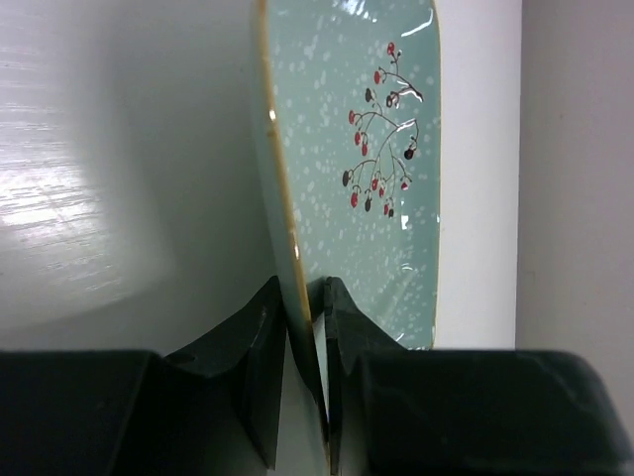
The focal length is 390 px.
Of the surface at (486, 223) and the surface at (269, 370), the lower depth value goes to the surface at (269, 370).
The distance of the surface at (122, 59) from the surface at (573, 204) is about 554 mm.
The distance between the lens and the surface at (122, 59) is 102 mm.
The surface at (607, 323) sits 524 mm from the camera.
